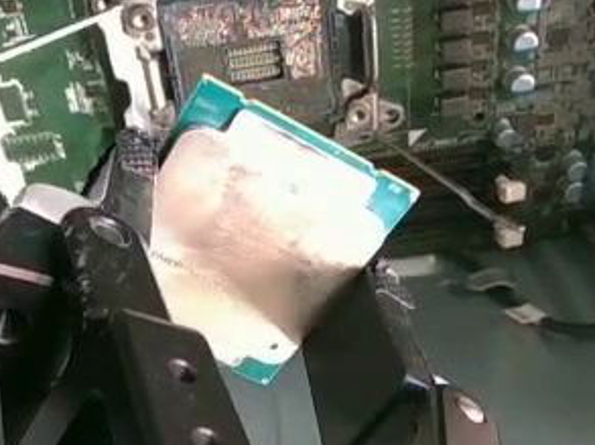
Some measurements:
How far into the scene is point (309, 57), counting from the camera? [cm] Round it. Close to 29cm.
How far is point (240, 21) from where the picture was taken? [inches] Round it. Somewhere near 11in.
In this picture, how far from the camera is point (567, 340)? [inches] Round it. 12in.
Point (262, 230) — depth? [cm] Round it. Close to 14cm.
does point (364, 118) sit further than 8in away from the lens yes
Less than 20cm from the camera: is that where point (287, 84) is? no
